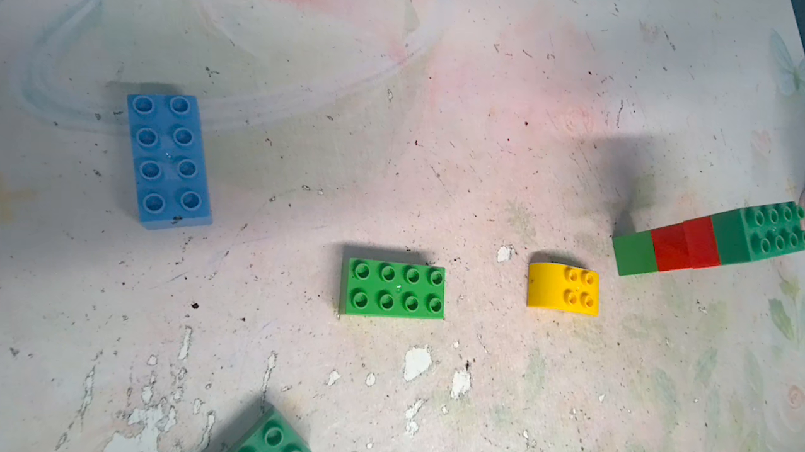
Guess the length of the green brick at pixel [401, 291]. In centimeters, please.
roughly 6.2 centimeters
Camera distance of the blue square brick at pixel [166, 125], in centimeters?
roughly 22.2 centimeters
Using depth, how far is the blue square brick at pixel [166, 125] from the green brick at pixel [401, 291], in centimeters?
roughly 15.2 centimeters
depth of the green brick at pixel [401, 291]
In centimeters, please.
roughly 26.0 centimeters
